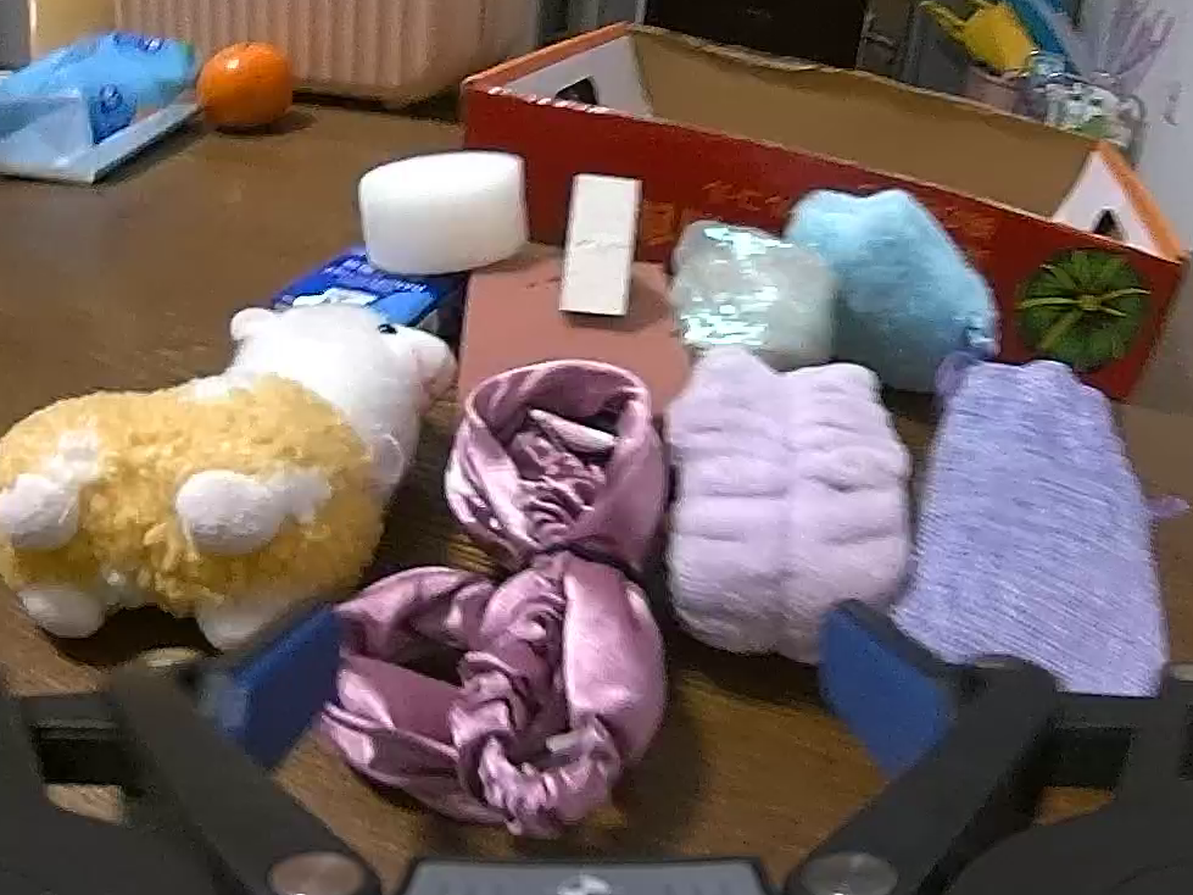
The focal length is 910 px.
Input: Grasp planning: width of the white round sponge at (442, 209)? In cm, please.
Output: Width-wise, the white round sponge at (442, 209) comes in at 6 centimeters.
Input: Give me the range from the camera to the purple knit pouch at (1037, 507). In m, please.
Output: The range from the camera to the purple knit pouch at (1037, 507) is 0.22 meters.
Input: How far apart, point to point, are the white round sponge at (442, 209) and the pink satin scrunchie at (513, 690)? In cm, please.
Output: The vector from the white round sponge at (442, 209) to the pink satin scrunchie at (513, 690) has a length of 19 centimeters.
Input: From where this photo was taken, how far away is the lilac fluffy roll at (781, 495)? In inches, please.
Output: Measured from the camera, the lilac fluffy roll at (781, 495) is 8 inches away.
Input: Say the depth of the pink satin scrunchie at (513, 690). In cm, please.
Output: The z-distance from the camera to the pink satin scrunchie at (513, 690) is 17 centimeters.
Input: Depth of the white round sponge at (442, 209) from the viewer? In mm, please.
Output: The white round sponge at (442, 209) lies at roughly 311 millimeters from the camera.
